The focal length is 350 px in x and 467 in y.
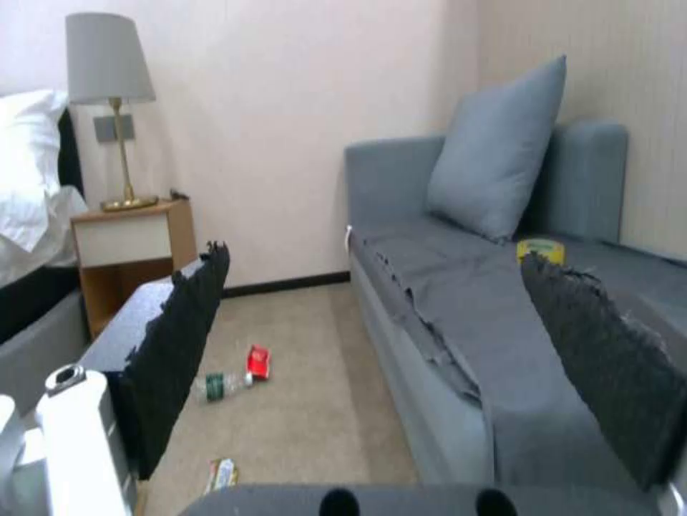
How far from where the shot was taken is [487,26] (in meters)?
1.777

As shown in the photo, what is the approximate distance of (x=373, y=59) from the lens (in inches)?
71.76

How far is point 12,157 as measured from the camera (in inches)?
56.08

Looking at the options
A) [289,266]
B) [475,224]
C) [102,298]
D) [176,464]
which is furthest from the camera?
[289,266]

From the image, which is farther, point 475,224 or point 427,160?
point 427,160

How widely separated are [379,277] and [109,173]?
1.524 metres

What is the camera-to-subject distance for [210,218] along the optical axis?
1.861 metres

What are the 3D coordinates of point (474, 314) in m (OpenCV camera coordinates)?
(0.275, 0.088, 0.731)

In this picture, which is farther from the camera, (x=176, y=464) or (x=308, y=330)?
(x=308, y=330)

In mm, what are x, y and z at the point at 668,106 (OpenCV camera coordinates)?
(904, -320, 964)

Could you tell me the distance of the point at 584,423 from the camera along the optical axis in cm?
47.8

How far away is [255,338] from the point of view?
59.44 inches

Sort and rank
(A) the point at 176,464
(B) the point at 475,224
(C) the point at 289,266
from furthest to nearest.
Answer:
1. (C) the point at 289,266
2. (B) the point at 475,224
3. (A) the point at 176,464

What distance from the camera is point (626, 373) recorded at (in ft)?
0.249

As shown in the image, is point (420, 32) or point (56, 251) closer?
point (56, 251)

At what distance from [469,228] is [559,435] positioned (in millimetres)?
921

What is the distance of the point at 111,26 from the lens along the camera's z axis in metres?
1.385

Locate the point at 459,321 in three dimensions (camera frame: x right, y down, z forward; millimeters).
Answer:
(236, 95, 709)

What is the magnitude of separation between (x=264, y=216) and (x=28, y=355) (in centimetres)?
105.0

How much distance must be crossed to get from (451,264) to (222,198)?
4.275ft

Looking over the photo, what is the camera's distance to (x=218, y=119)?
5.851ft

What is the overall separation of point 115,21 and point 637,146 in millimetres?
1908

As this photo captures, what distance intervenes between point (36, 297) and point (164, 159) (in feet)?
2.392
